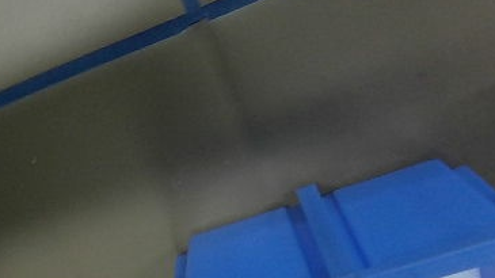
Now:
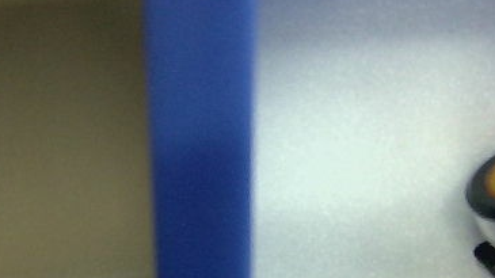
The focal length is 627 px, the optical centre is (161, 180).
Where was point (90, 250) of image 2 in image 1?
out of view
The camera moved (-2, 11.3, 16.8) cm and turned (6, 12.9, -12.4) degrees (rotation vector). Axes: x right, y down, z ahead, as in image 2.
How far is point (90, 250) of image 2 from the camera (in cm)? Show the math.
In image 1: out of view, so can't triangulate
Depth: about 27.2 cm
